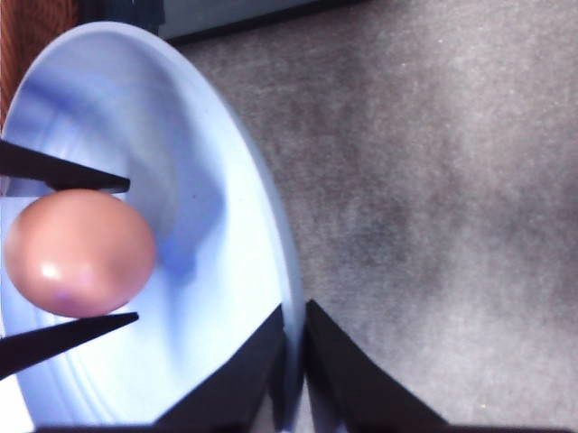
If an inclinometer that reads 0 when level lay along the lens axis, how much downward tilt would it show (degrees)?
54
